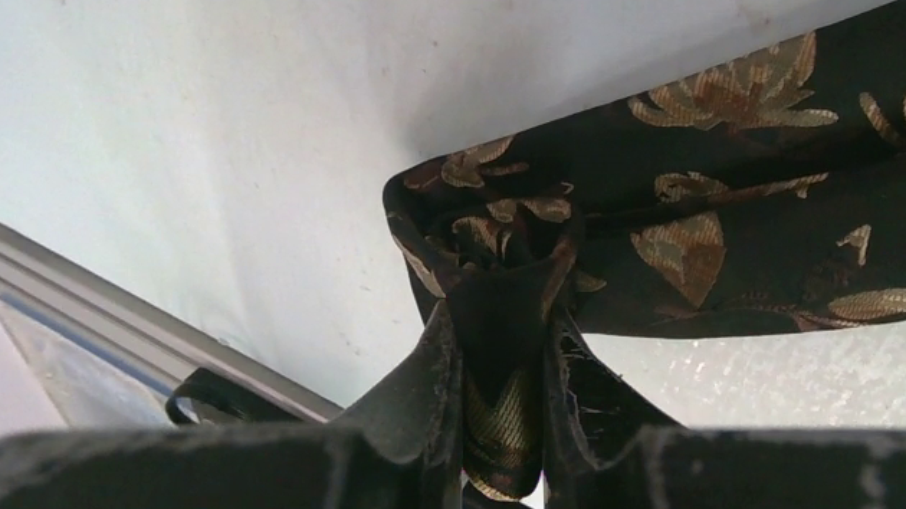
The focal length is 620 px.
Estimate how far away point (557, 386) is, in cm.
9.4
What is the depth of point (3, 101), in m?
0.26
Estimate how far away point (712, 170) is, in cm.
12.6
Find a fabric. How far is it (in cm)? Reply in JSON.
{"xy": [870, 177], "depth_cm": 10.8}
